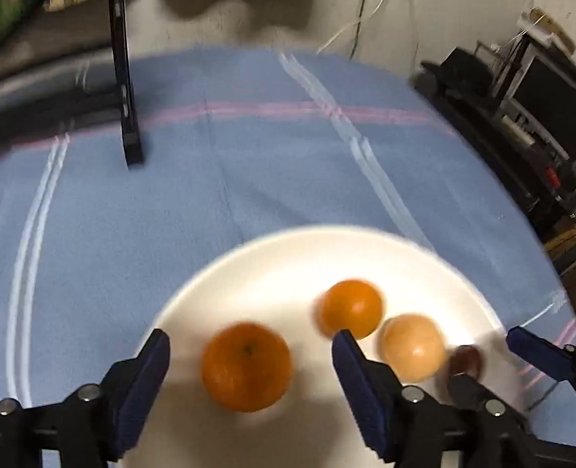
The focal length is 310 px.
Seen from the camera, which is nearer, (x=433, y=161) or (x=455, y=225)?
(x=455, y=225)

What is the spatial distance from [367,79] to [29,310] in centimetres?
49.5

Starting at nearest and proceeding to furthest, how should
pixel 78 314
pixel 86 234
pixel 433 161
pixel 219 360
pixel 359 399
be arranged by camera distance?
pixel 359 399 < pixel 219 360 < pixel 78 314 < pixel 86 234 < pixel 433 161

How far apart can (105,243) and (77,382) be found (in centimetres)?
10.3

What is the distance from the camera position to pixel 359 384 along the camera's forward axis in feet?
0.28

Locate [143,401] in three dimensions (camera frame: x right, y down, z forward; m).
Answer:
(-0.043, 0.051, 0.074)

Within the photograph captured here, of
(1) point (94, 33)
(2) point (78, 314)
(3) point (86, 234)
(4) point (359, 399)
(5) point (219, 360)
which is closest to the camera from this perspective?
(4) point (359, 399)

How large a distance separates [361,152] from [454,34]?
3.794ft

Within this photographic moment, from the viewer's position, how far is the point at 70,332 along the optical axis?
0.15 metres

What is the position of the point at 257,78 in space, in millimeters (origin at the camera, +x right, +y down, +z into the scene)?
(-34, -200, 354)

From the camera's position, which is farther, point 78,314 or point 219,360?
point 78,314

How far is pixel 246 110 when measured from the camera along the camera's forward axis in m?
0.31

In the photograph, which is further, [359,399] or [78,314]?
[78,314]

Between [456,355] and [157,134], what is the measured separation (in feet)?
1.03

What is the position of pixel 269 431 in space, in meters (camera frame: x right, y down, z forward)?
(-0.007, 0.106, 0.139)

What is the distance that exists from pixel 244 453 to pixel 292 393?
1.73 inches

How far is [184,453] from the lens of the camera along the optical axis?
0.385 feet

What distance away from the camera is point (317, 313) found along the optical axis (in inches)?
7.31

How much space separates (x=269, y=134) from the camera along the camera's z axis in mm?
288

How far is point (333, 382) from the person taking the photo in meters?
0.16

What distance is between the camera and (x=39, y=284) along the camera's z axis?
0.16 metres

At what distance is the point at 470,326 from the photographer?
0.19 m

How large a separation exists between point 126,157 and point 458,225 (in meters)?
0.32
